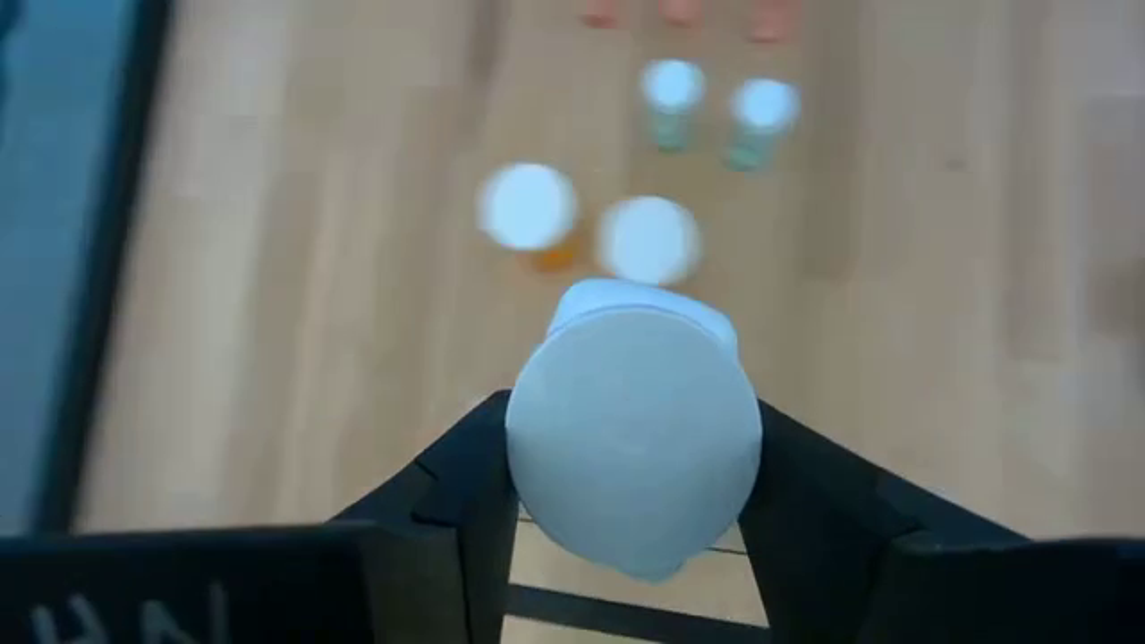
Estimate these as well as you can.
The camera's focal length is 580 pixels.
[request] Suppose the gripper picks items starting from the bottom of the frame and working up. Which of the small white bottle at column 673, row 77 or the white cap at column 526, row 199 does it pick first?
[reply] The white cap.
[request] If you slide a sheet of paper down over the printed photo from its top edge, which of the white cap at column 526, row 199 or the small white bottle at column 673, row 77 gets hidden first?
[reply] The small white bottle.
